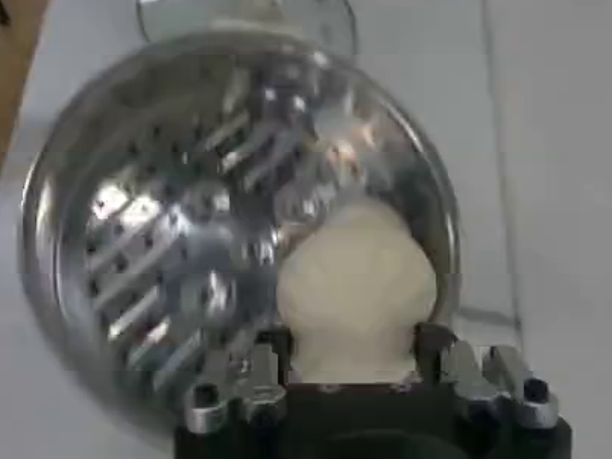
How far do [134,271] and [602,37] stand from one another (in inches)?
21.42

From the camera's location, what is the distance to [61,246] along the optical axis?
0.319m

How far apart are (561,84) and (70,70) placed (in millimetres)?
591

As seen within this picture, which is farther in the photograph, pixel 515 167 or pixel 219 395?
pixel 515 167

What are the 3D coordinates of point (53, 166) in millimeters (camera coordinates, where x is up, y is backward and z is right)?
(40, -318, -158)

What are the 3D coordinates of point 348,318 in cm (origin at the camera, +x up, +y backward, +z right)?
(-3.5, -19.5, 1.7)

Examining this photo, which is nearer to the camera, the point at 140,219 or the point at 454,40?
the point at 140,219

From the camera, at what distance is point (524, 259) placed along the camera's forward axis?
0.618 meters

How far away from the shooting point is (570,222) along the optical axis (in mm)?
552

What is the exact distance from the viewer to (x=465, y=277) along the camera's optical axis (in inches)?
24.00

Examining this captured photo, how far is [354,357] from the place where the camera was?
194 millimetres

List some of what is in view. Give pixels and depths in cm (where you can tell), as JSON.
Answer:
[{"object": "glass cover", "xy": [298, 9]}, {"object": "held bun", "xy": [354, 286], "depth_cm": 19.8}, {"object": "holey tray", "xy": [175, 221], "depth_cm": 35.7}]

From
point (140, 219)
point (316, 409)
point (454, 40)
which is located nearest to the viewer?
point (316, 409)

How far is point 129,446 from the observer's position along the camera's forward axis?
46.9 centimetres

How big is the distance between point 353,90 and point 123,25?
37.9 cm

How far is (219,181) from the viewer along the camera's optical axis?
0.374 meters

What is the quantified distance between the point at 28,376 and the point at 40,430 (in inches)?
1.99

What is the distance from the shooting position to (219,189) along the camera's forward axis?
37.3cm
